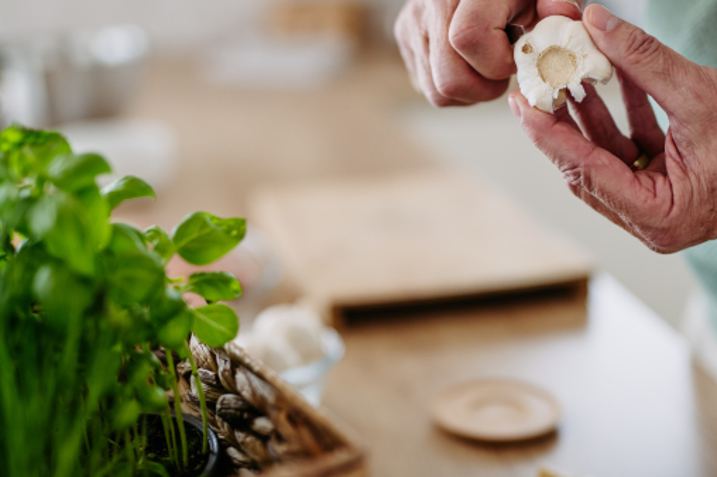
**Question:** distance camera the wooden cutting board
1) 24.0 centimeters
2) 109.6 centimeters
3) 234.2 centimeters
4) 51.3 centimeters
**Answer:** 2) 109.6 centimeters

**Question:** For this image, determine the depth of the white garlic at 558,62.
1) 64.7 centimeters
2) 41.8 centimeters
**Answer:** 1) 64.7 centimeters

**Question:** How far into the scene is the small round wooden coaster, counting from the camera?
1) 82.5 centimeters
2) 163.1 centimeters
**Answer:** 1) 82.5 centimeters

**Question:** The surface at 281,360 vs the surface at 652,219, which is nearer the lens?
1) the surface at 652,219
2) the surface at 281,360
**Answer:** 1) the surface at 652,219

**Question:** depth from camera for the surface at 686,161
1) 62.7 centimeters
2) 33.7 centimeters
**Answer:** 1) 62.7 centimeters

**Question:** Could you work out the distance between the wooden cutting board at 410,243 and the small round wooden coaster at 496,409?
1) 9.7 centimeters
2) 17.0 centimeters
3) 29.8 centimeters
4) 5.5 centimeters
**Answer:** 3) 29.8 centimeters

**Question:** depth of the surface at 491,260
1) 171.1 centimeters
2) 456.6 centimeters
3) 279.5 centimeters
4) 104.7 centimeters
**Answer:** 4) 104.7 centimeters

